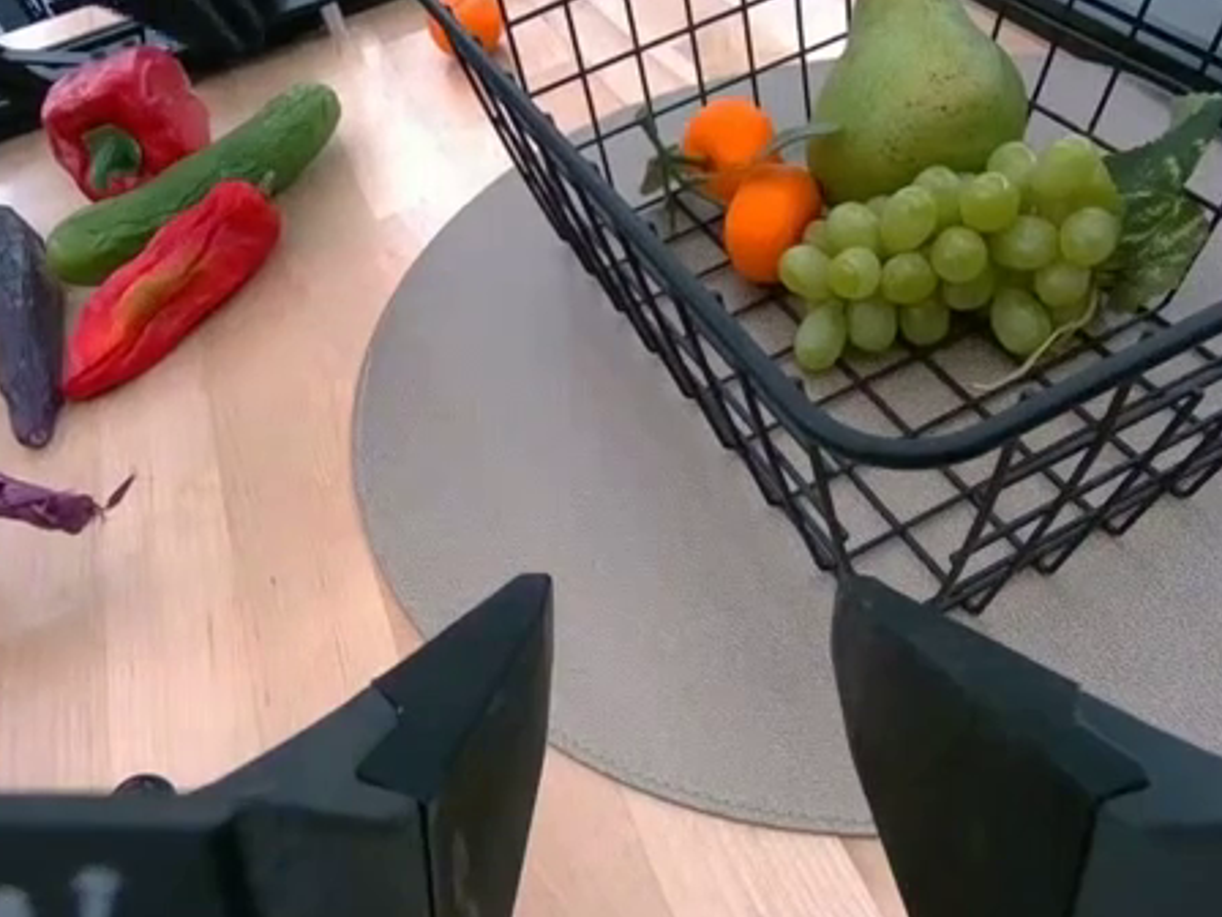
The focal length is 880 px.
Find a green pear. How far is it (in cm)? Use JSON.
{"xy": [920, 105], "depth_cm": 27.5}
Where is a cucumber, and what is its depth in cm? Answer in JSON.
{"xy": [271, 148], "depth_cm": 43.1}
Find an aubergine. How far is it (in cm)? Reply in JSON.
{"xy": [17, 290], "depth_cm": 38.9}
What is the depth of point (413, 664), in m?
0.081
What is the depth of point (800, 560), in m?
0.260
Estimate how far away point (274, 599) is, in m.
0.286
